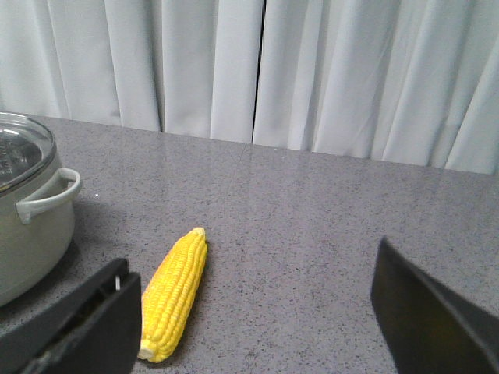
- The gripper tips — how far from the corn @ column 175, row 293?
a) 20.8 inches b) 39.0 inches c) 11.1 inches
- c
